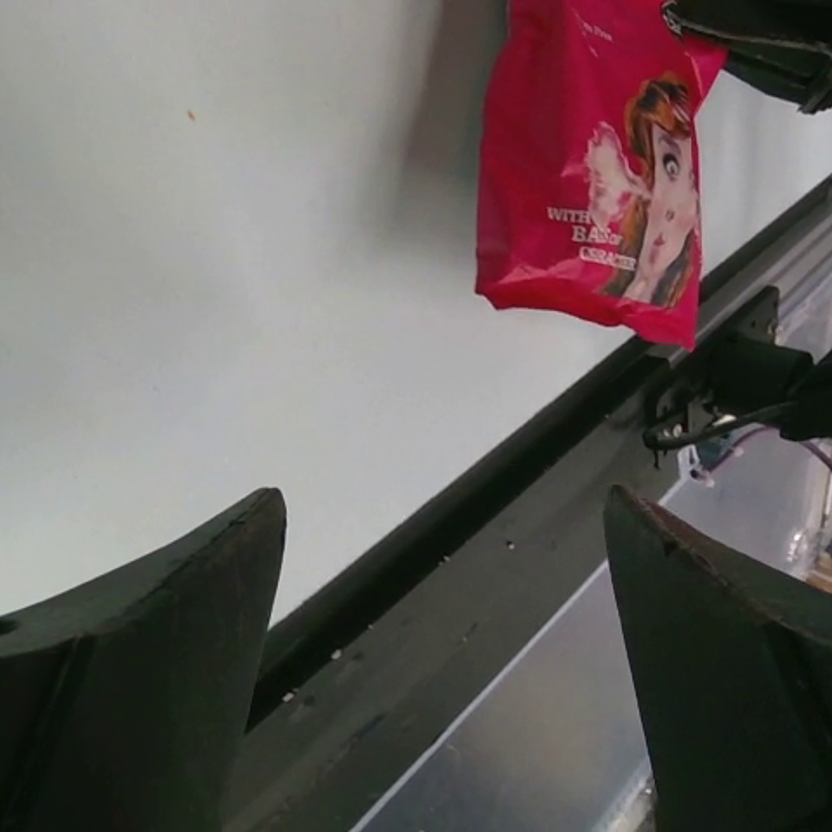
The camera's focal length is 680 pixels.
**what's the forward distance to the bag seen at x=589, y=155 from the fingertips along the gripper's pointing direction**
6.1 in

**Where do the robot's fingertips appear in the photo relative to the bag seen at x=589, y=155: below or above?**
Below

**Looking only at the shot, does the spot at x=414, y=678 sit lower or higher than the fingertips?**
Lower

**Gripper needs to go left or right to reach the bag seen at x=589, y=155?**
Right

